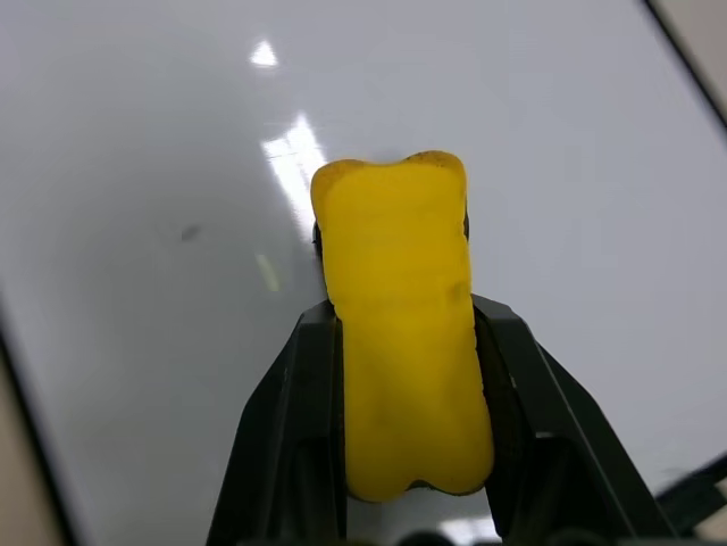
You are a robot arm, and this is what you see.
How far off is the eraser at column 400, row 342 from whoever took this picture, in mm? 78 mm
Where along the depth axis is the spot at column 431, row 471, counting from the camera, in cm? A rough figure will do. 8 cm
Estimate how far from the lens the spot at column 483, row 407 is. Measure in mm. 75 mm
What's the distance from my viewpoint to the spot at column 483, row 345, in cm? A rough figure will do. 8 cm
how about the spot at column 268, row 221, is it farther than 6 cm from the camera yes
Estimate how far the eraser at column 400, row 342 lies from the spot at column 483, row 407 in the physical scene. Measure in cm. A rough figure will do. 2 cm
